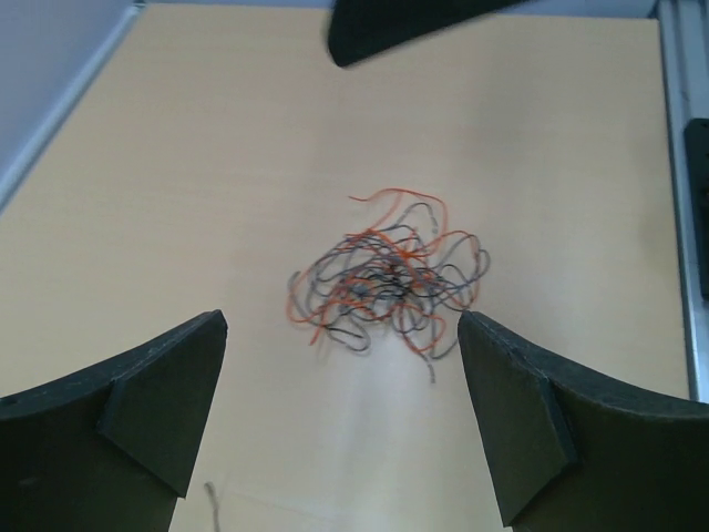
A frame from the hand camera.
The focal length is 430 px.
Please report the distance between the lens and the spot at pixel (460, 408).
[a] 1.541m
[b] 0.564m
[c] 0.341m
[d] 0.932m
[c] 0.341m
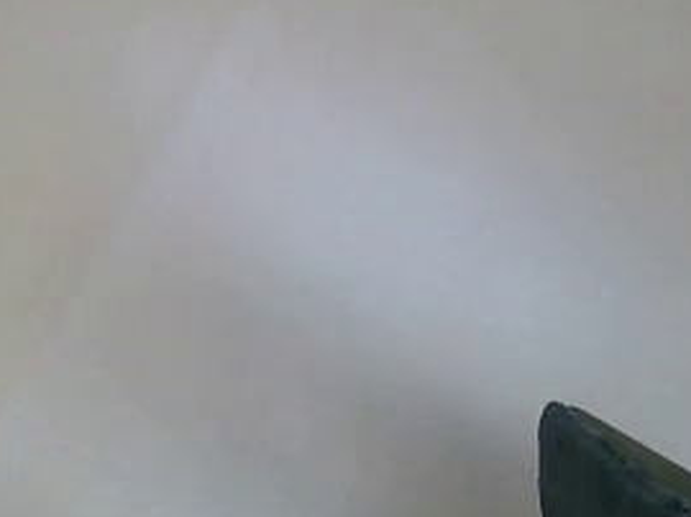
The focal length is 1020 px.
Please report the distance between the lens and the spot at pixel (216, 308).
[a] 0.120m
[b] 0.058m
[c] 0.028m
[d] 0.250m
[d] 0.250m
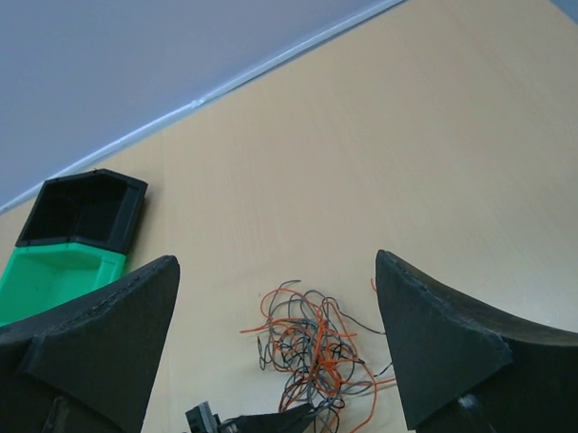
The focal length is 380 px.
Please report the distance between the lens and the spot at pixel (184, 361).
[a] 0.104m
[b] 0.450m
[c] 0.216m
[b] 0.450m
